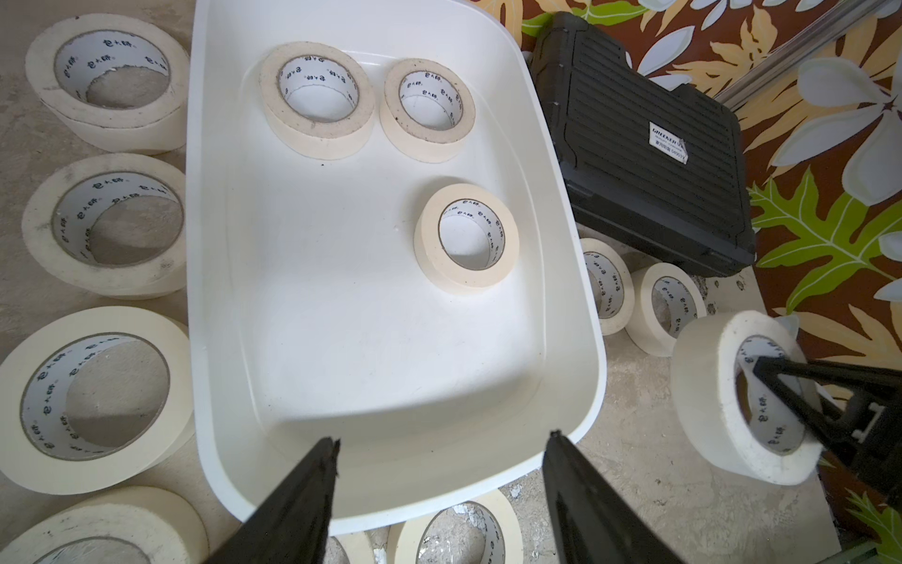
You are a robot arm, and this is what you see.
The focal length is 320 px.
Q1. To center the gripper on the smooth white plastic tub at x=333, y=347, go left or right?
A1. left

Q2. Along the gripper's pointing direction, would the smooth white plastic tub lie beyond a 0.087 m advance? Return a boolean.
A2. true

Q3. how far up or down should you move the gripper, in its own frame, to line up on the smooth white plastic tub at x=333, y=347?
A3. down: 0.107 m

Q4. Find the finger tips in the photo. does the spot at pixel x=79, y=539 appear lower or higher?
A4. lower

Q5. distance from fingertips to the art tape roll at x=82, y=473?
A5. 0.275 m

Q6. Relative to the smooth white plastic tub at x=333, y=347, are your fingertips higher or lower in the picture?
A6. lower

